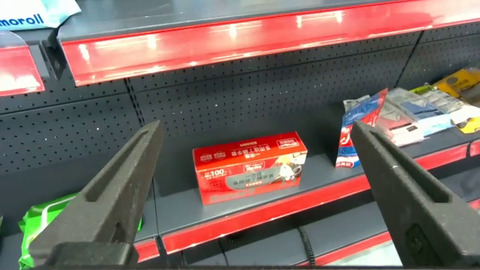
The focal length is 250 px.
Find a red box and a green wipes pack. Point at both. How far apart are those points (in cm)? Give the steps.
Red box: at (251, 166), depth ≈ 51.6 cm
Green wipes pack: at (37, 220), depth ≈ 50.1 cm
Gap in the image plane ≈ 45.0 cm
Depth gap = 51.6 − 50.1 = 1.5 cm
Total distance = √(gap in the image plane² + depth gap²) = √(45.0² + 1.5²) = 45.0 cm
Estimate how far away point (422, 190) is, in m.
0.087
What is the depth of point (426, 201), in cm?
8.1
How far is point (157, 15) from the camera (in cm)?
26.8
